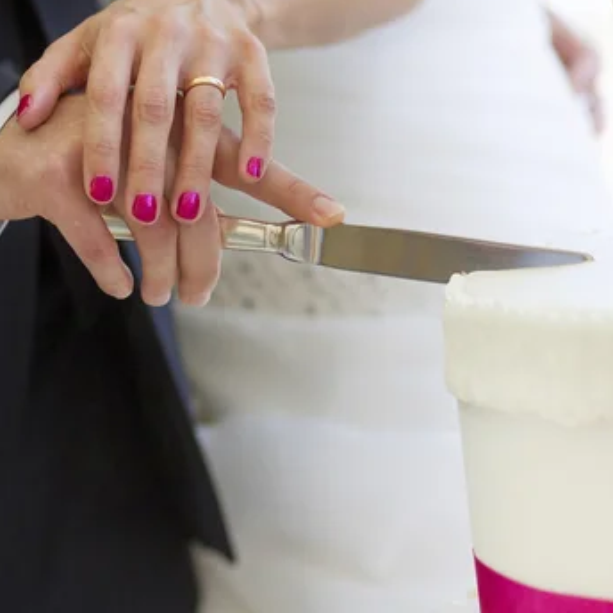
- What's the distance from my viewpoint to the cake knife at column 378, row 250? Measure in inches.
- 38.5 in or so.
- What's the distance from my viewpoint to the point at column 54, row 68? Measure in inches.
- 39.3 in or so.
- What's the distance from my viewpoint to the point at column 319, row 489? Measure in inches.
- 50.0 in or so.
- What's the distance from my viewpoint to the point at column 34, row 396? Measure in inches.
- 48.3 in or so.
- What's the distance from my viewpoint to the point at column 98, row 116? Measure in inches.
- 37.6 in or so.
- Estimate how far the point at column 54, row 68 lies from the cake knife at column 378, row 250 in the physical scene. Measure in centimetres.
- Somewhere around 18.7 cm.
